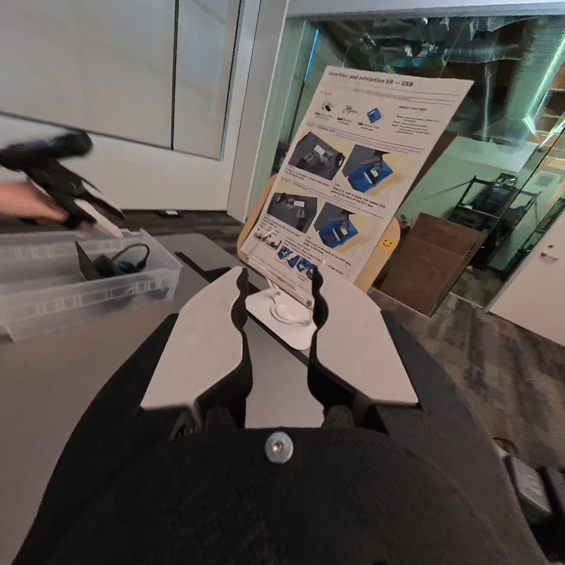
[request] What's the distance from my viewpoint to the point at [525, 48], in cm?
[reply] 270 cm
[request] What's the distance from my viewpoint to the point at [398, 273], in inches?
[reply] 104 in
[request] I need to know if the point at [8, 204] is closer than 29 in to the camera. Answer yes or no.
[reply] yes
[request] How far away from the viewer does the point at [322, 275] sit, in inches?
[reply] 5 in
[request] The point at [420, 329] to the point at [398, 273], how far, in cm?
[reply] 66 cm
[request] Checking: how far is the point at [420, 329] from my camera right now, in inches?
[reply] 90 in
